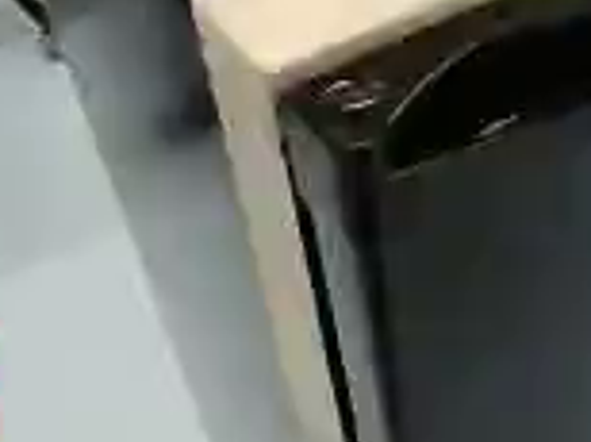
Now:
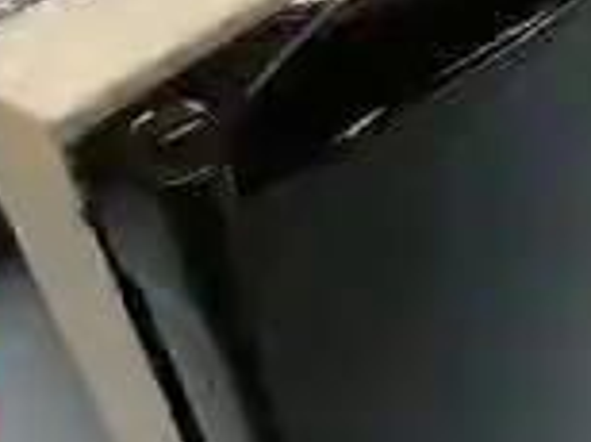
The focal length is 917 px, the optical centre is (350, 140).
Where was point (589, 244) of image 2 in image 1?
out of view
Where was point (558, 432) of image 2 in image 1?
out of view
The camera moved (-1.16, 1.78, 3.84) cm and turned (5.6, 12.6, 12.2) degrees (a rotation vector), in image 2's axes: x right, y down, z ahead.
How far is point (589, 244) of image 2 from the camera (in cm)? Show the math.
Match in image 1: out of view, so can't triangulate
Depth ≈ 29.8 cm
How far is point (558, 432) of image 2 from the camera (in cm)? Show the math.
Match in image 1: out of view, so can't triangulate
Depth ≈ 33.2 cm
